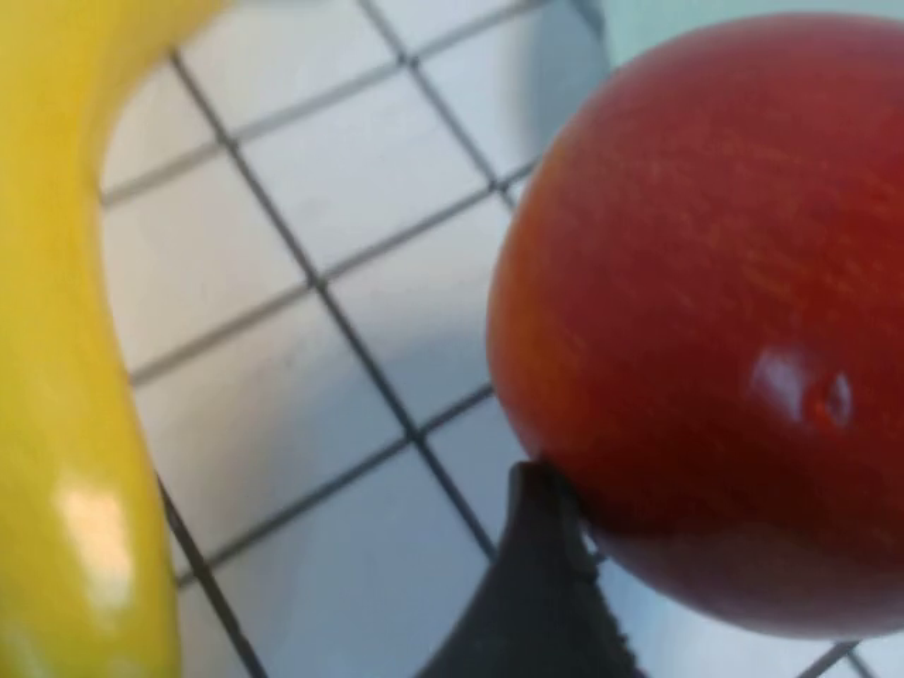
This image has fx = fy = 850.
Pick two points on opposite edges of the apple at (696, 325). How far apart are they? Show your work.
True size ~ 5.7 cm
Endpoints: (696, 34), (696, 530)
Size in pixels = 530 - 34 = 496 px
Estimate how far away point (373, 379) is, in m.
0.171
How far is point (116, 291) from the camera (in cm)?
17.6
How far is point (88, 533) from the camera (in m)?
0.129
